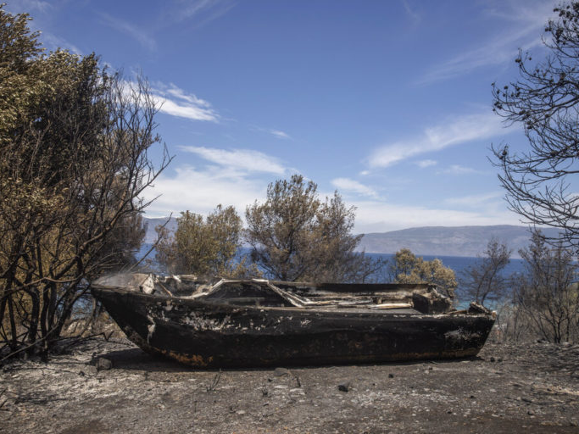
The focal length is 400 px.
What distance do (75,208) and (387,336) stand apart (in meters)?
5.50

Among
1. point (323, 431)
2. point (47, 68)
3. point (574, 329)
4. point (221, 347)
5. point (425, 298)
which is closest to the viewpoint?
point (323, 431)

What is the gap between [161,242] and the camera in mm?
18605

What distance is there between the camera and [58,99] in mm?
7899

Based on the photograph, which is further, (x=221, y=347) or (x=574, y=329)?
(x=574, y=329)

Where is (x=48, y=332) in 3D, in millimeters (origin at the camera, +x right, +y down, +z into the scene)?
(-3758, 1806, 6194)

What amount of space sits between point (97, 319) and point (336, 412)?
1033 centimetres

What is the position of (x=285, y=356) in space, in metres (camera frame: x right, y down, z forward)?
(-0.07, 2.25, 6.50)

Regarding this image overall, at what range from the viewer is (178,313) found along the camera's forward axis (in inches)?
243

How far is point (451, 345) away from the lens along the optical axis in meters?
7.12

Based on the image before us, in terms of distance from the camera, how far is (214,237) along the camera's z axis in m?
18.8

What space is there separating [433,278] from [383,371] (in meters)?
25.1

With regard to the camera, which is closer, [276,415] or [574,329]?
[276,415]

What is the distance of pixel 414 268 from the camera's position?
30390 millimetres

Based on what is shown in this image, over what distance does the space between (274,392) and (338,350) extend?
63.4 inches

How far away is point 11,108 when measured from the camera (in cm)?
576

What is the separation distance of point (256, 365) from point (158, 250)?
43.4 ft

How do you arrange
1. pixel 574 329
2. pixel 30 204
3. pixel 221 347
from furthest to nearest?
pixel 574 329 > pixel 221 347 > pixel 30 204

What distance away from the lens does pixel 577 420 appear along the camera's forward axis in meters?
4.41

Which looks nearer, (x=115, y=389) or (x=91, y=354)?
(x=115, y=389)

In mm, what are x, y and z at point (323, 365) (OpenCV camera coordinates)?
(567, 2502, 6776)

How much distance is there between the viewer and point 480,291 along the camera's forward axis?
28699mm

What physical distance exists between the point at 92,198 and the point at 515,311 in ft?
66.5
